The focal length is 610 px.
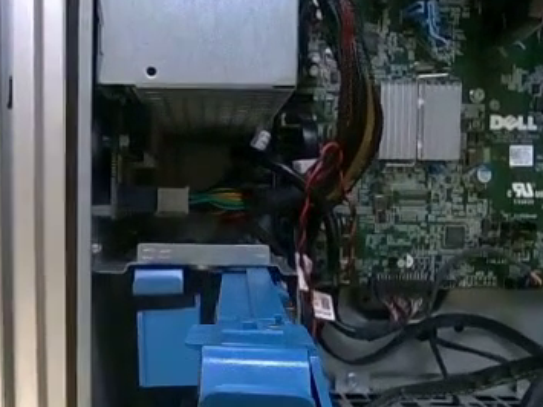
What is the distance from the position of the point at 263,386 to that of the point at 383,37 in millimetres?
278

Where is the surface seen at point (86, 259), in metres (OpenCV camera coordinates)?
(-0.058, 0.017, 0.184)

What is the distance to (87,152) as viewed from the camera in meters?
0.182

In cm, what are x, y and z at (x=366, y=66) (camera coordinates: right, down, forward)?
(4.0, -5.9, 27.5)

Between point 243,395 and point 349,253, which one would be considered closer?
point 243,395

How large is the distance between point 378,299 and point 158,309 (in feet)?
0.578

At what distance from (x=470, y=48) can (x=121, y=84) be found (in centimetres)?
22.8

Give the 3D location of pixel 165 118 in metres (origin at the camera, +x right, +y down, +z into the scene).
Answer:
(-0.045, -0.036, 0.256)

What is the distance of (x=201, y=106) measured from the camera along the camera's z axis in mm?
225

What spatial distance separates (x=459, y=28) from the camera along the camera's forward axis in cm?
34.9

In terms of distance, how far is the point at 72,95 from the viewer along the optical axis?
0.595 ft

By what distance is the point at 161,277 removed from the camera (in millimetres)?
195

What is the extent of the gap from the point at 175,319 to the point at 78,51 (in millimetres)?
90

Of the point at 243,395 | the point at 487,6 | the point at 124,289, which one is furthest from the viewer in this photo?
the point at 487,6

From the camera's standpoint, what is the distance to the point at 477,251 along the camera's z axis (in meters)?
0.348

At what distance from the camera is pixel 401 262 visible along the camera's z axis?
0.339 m

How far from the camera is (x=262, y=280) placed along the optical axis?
0.187 metres

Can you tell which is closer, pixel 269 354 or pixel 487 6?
pixel 269 354

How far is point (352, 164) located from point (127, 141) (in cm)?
11.0

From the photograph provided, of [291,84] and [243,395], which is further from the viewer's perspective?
[291,84]

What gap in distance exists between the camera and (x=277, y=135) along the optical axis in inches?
12.97

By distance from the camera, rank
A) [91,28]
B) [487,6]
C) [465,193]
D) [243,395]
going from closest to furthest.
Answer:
[243,395] → [91,28] → [487,6] → [465,193]

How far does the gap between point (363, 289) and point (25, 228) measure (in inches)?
7.77
